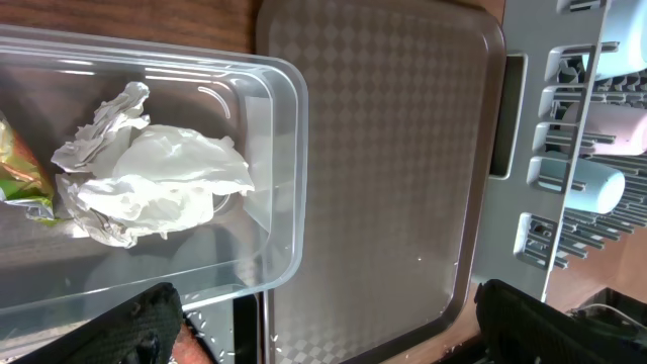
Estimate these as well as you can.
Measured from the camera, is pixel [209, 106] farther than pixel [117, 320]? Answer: yes
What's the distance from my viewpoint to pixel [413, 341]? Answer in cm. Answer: 44.2
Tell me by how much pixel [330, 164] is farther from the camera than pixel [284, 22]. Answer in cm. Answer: 5.4
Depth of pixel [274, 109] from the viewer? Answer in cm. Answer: 20.1
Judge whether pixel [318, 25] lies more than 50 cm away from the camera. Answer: no
